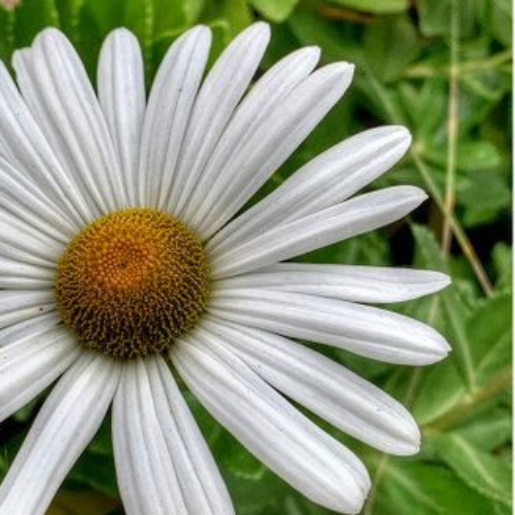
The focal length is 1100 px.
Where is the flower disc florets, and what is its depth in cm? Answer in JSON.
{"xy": [132, 283], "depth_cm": 13.2}
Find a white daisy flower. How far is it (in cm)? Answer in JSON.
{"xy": [140, 292], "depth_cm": 13.2}
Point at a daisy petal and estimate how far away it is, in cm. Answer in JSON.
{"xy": [41, 468], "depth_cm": 12.7}
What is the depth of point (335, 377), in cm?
12.4
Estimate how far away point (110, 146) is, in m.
0.143
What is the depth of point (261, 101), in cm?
13.1
